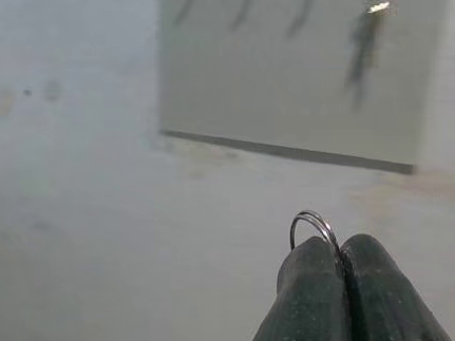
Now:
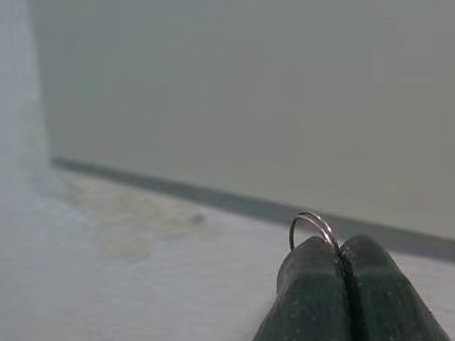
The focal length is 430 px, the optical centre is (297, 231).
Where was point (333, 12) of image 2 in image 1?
[301, 45]
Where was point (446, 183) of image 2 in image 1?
[348, 113]
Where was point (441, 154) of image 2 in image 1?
[345, 101]
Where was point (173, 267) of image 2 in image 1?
[227, 164]
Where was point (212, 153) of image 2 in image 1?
[249, 105]
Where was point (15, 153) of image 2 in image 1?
[145, 110]
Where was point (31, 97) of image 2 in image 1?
[158, 81]
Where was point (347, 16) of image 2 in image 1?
[307, 47]
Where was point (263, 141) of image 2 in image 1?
[273, 99]
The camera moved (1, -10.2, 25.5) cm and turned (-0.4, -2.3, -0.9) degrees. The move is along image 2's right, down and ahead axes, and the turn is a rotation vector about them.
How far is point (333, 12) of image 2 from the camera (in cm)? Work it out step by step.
Match in image 1: (301, 45)
Lens distortion: small
With the camera's turn undone = (301, 45) rotated by (0.4, 2.3, 0.9) degrees = (321, 41)
Shift in y = 41 - 12 = 29 px
Pixels from centre = 41 - 231 = -190 px
Depth = (focal length * move down - pixels from centre * move ahead) / shift = (430 * (-10.2) - (-190) * 25.5) / 29 = (-4386 - (-4845)) / 29 = 459 / 29 = 15.8 cm
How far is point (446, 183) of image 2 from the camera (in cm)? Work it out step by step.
Match in image 1: (348, 113)
Lens distortion: small
With the camera's turn undone = (348, 113) rotated by (0.4, 2.3, 0.9) degrees = (368, 110)
Shift in x = 368 - 446 = -78 px
Pixels from centre = 368 - 297 = 71 px
Depth = (focal length * move right - pixels from centre * move ahead) / shift = (430 * 1 - 71 * 25.5) / (-78) = (430 - 1810.5) / (-78) = -1380.5 / (-78) = 17.7 cm
